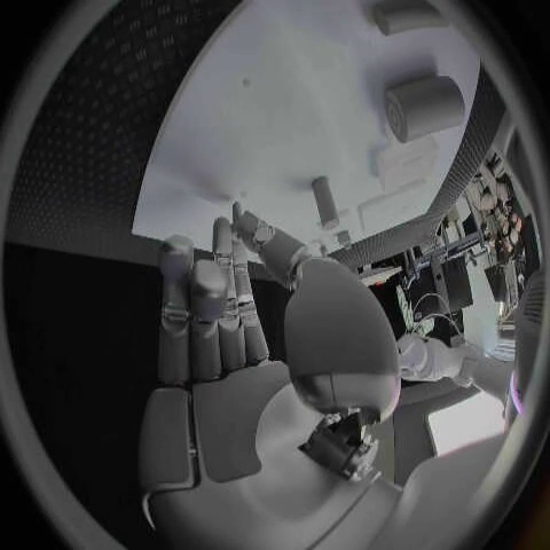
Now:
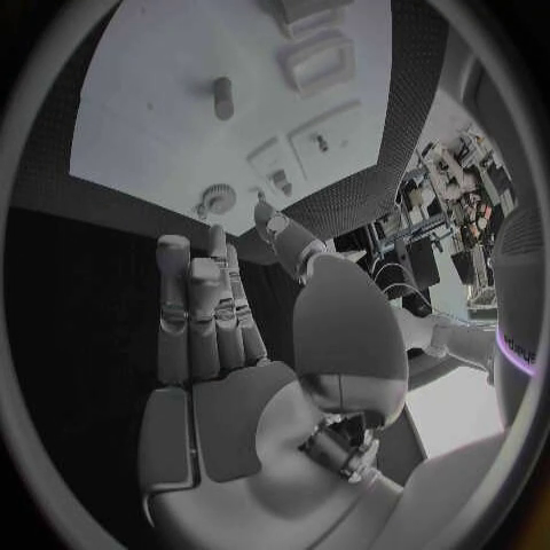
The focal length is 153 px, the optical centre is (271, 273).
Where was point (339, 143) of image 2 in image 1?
[399, 206]
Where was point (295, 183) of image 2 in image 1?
[353, 235]
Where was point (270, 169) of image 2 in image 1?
[337, 229]
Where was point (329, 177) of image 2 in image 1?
[383, 227]
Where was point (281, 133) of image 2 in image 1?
[353, 205]
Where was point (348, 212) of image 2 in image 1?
[392, 245]
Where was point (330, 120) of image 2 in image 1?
[398, 195]
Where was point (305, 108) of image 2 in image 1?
[379, 186]
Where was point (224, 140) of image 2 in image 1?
[302, 212]
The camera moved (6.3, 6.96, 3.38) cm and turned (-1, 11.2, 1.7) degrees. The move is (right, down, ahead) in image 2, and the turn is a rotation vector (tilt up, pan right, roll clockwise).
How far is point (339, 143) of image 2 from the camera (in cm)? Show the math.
Same point in image 1: (399, 206)
Lens distortion: too large to triangulate
Depth by eye ≈ 20.2 cm
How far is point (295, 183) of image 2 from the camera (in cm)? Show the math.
Same point in image 1: (353, 235)
Lens distortion: too large to triangulate
Depth by eye ≈ 28.3 cm
